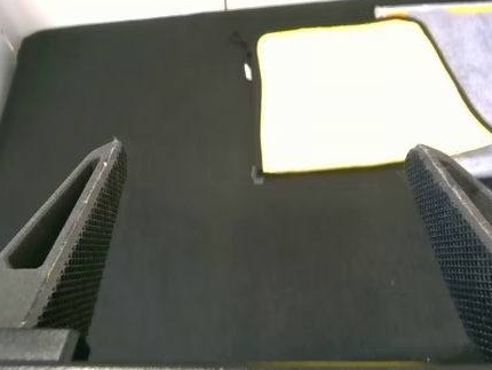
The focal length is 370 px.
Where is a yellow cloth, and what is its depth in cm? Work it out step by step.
Position in the image: (362, 100)
Endpoints: (261, 105), (455, 85)
Apparent span = √((455 − 261)² + (105 − 85)²) = 195 px
Physical span ≈ 29.3 cm
Depth = focal length × physical span ÷ apparent span = 370 × 29.3 ÷ 195 = 55.6 cm
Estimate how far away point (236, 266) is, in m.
0.39
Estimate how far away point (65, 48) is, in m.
0.64
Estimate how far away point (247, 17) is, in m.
0.68
